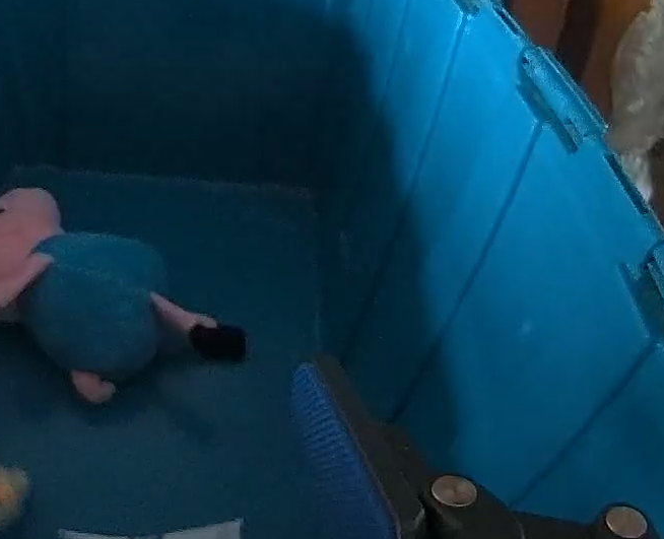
Give the depth of the spot at 138,444 relative to the camera.
A. 15.8in
B. 9.9in
C. 3.9in
D. 6.2in
Answer:
A
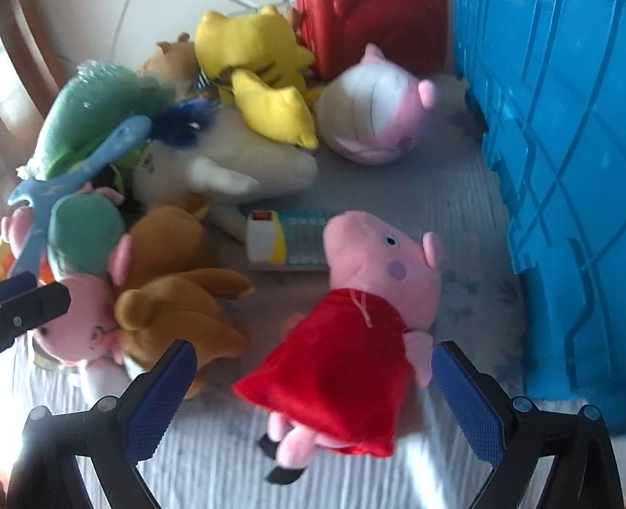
Give the depth of the spot at 89,194 relative to the camera.
A. 9.0in
B. 14.3in
Answer:
A
